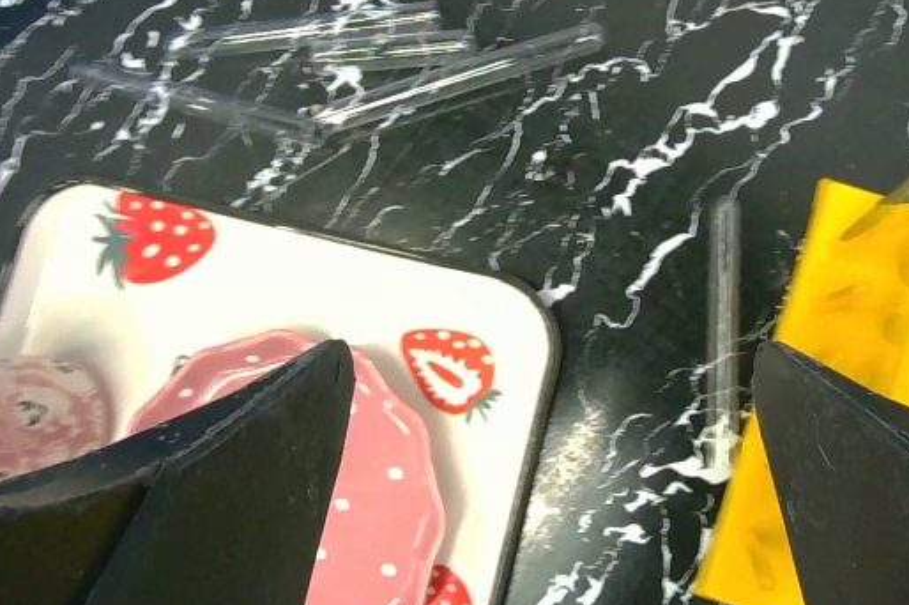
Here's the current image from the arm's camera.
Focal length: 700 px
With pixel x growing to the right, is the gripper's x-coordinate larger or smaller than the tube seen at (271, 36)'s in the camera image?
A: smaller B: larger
B
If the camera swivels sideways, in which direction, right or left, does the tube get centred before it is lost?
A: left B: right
A
